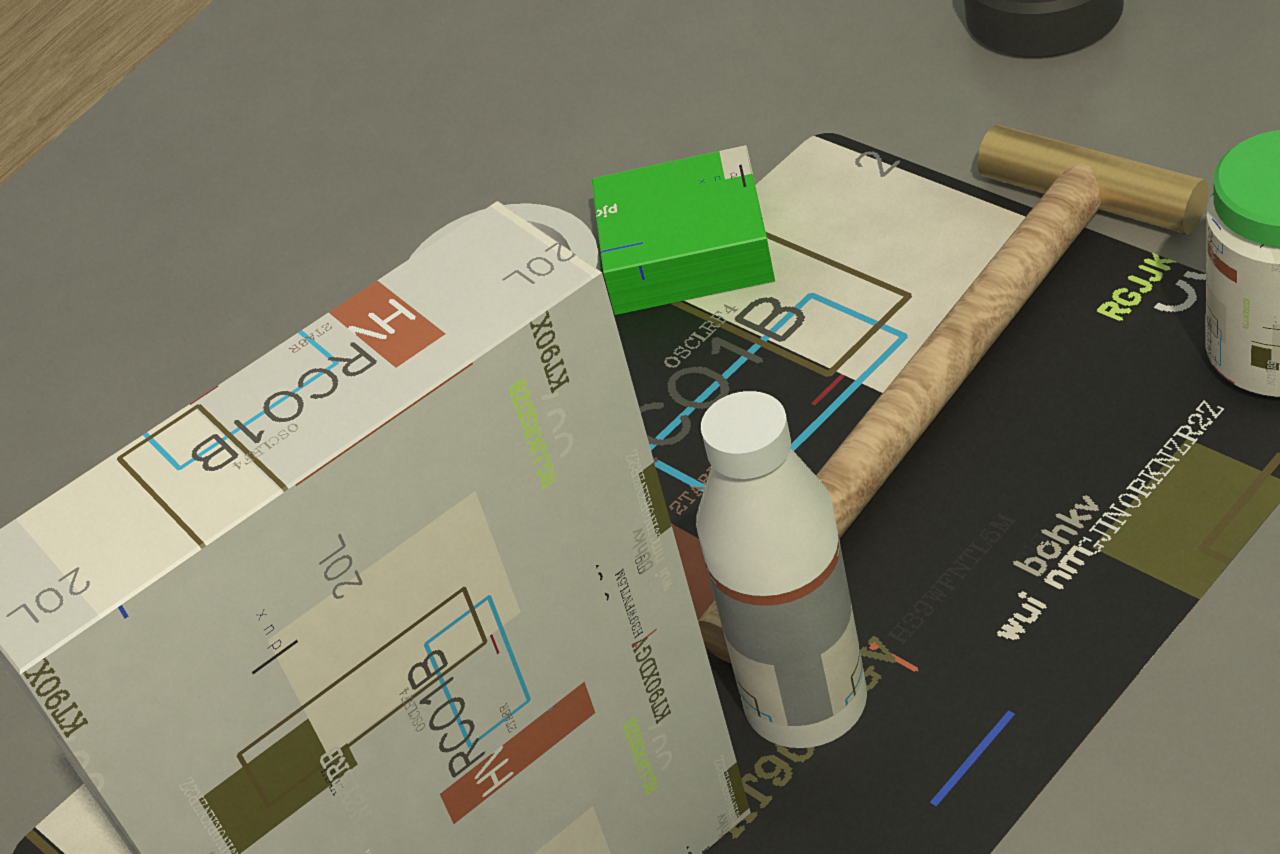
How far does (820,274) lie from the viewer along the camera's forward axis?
984 mm

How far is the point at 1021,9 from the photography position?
3.444 ft

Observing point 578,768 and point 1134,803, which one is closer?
point 578,768

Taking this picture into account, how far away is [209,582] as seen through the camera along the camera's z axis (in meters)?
0.538

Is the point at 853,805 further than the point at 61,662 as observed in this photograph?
Yes

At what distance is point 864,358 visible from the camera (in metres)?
0.937

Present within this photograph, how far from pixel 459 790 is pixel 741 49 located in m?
0.594

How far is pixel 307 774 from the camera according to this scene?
0.600m

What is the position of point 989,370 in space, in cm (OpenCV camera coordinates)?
(16.0, -2.6, 91.6)

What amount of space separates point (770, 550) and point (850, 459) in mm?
159

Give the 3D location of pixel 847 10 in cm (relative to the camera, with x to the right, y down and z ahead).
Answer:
(11.8, -23.7, 113.6)

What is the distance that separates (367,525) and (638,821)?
21.3 centimetres

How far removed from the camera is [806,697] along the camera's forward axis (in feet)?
2.521

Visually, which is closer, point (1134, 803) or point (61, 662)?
point (61, 662)

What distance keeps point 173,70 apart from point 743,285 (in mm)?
442

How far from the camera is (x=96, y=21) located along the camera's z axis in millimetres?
2998

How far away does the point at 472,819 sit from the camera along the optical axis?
663 millimetres

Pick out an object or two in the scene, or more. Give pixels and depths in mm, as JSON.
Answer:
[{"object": "bottle", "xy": [778, 577], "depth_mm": 718}, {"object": "hammer", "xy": [994, 299], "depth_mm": 914}]
